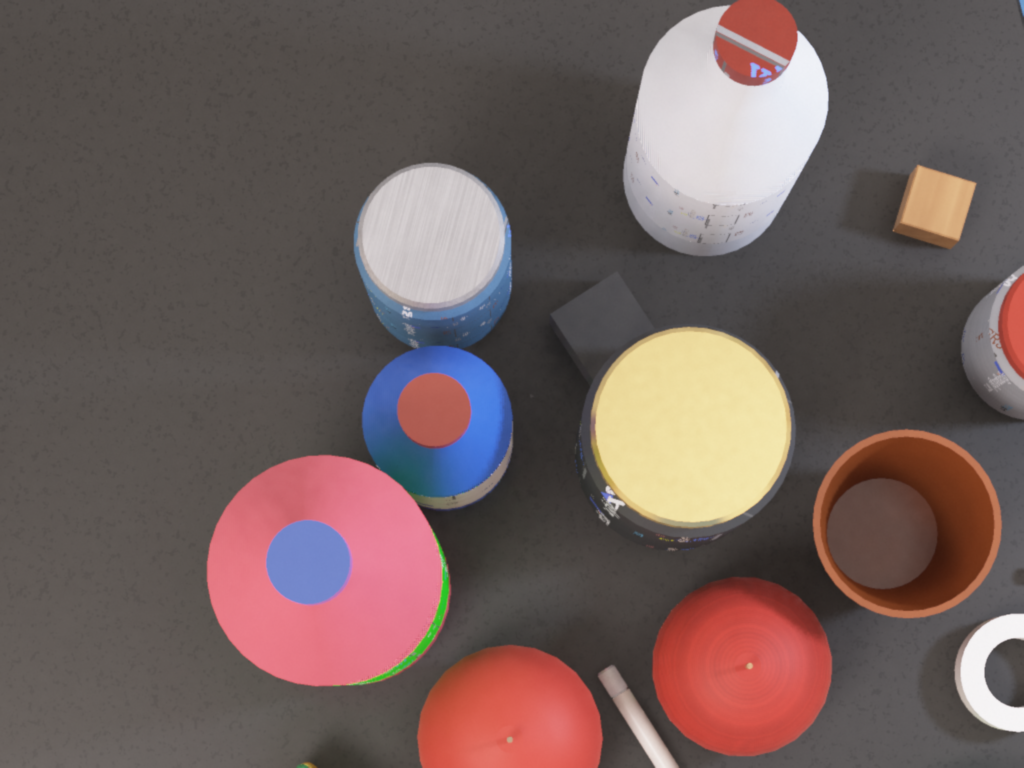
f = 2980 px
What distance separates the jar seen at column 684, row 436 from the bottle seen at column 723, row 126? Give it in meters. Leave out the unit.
0.14
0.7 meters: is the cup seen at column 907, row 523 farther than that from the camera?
Yes.
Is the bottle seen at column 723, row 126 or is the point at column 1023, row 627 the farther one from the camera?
point at column 1023, row 627
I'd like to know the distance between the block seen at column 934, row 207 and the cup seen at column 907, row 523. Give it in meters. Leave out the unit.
0.15
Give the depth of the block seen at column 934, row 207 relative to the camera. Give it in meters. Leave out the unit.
1.36
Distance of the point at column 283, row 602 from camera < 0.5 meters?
No.
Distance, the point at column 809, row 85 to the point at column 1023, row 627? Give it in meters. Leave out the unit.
0.31
